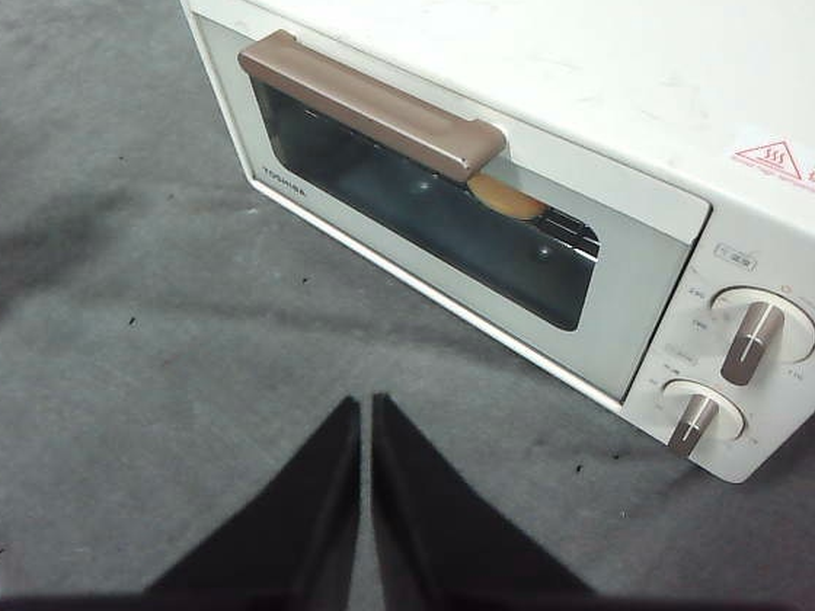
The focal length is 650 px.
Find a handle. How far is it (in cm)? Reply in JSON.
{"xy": [448, 144], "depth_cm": 26.4}
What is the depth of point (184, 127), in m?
0.59
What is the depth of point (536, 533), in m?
0.35
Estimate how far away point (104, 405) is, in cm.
42.6
